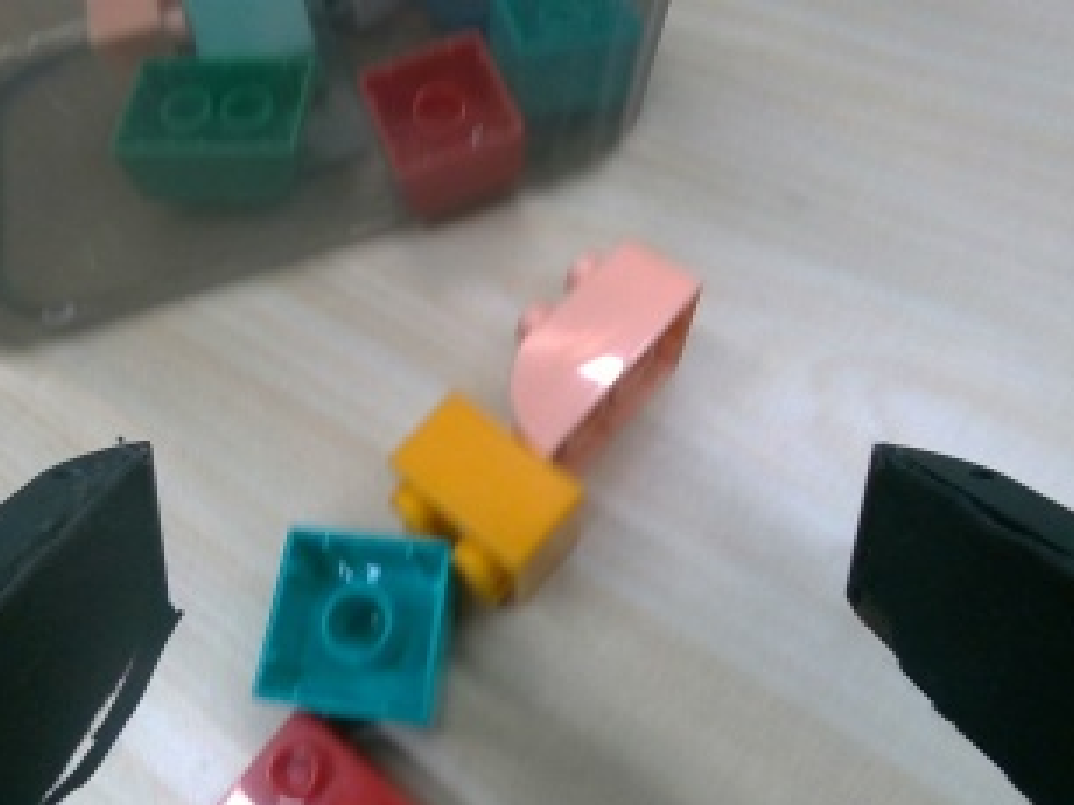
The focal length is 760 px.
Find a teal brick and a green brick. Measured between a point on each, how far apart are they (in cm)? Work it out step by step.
Teal brick: at (358, 624), depth ~ 14.3 cm
Green brick: at (215, 110), depth ~ 14.7 cm
Offset across the image ~ 10.3 cm
Depth offset = 14.7 - 14.3 = 0.4 cm
Distance = sqrt(offset across the image**2 + depth offset**2) = sqrt(10.3**2 + 0.4**2) = 10.3 cm
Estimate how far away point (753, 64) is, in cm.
21.2
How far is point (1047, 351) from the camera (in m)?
0.166
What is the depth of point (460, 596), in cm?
15.5
